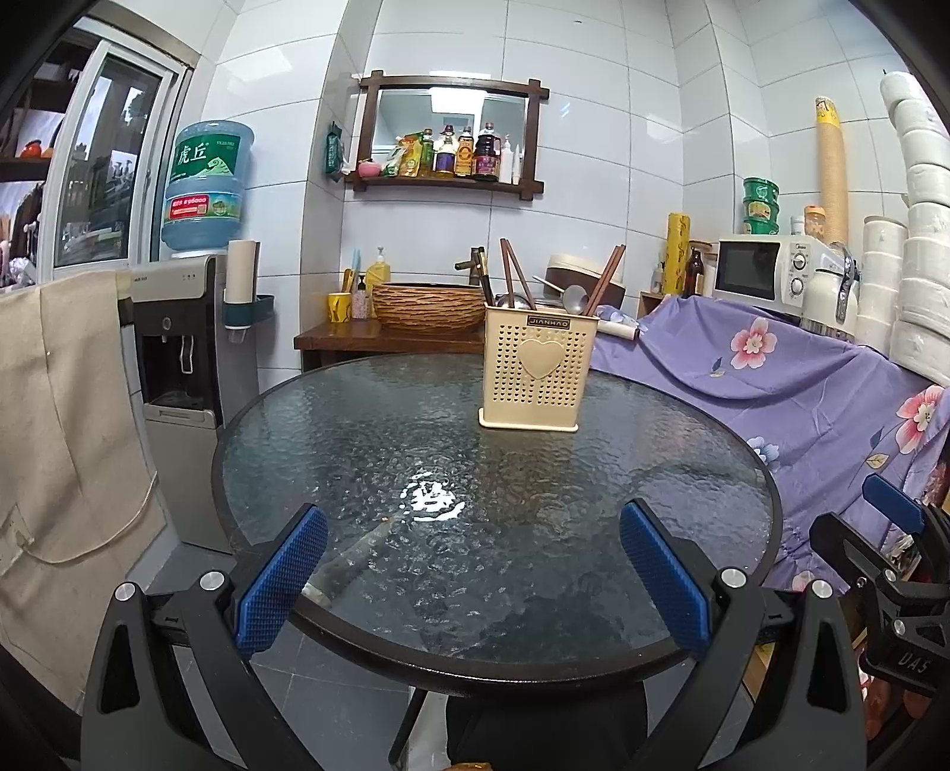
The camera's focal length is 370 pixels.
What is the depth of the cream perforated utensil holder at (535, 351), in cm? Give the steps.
Physical size ≈ 13.2 cm
Edge pixels: (484, 366), (587, 373)
Apparent size = √((587 − 484)² + (373 − 366)²) = 103 px
Depth = focal length × physical size ÷ apparent size = 370 × 13.2 ÷ 103 = 47.4 cm
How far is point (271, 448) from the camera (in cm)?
37.2
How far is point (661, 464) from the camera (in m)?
0.41
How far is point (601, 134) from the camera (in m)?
1.21
